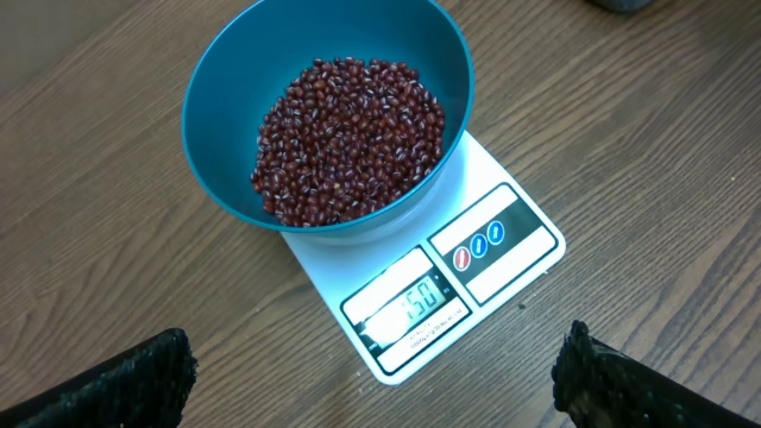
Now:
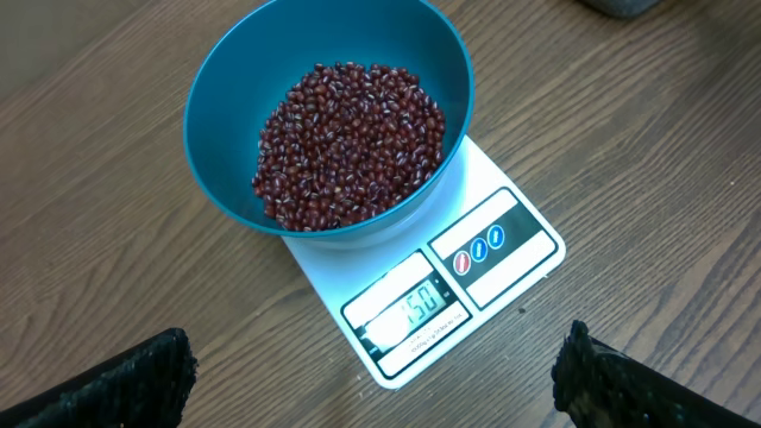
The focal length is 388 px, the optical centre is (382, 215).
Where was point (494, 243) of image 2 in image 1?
[493, 238]
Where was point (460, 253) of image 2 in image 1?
[460, 249]
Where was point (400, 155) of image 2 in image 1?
[399, 150]
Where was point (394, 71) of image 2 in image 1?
[393, 67]
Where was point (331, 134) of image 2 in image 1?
[330, 130]
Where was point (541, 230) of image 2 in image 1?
[541, 225]
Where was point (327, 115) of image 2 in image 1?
[326, 111]
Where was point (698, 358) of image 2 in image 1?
[698, 354]
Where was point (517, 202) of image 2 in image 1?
[517, 198]
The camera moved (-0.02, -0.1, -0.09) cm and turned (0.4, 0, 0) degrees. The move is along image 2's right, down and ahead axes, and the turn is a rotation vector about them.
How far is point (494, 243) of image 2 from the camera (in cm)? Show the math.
Match in image 1: (493, 238)
Lens distortion: small
With the camera's turn undone = (493, 238) rotated by (-0.4, 0, 0) degrees = (493, 241)
Shift in y = 241 - 243 = -2 px, too small to triangulate
Depth by eye ~ 25.7 cm
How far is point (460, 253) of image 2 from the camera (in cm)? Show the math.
Match in image 1: (460, 249)
Lens distortion: small
With the camera's turn undone = (460, 249) rotated by (-0.4, 0, 0) degrees = (460, 252)
Shift in y = 252 - 253 = -1 px, too small to triangulate
Depth by eye ~ 25.7 cm
